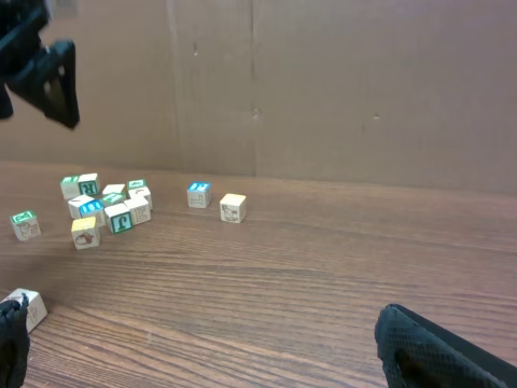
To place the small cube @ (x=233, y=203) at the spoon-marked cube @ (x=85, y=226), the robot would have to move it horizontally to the left in the image.
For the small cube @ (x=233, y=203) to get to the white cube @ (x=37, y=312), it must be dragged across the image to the left.
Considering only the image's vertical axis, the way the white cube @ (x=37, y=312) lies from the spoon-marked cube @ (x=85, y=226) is down.
